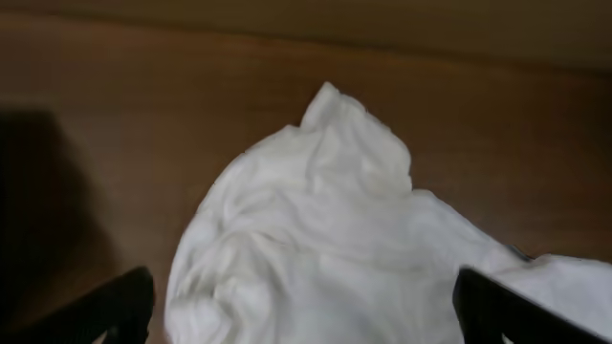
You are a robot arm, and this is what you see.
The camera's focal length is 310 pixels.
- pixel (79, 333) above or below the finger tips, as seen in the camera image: below
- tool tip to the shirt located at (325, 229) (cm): 21.3
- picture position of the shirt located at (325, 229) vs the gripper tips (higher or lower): higher
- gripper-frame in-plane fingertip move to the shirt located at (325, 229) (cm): right: 1.9, then down: 11.2
